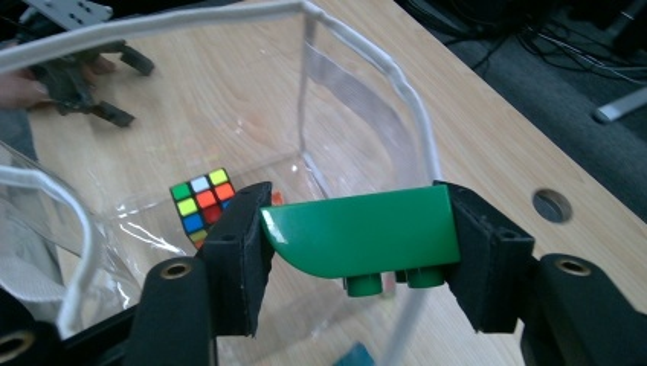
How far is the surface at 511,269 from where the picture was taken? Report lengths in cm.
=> Around 7.1 cm.
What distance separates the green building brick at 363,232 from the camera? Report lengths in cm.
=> Around 8.3 cm.
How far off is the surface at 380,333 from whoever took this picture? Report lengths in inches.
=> Around 12.4 in.
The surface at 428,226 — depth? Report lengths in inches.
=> Around 3.3 in.
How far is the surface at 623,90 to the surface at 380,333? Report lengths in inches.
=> Around 74.3 in.
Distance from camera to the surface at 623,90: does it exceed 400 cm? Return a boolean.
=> False
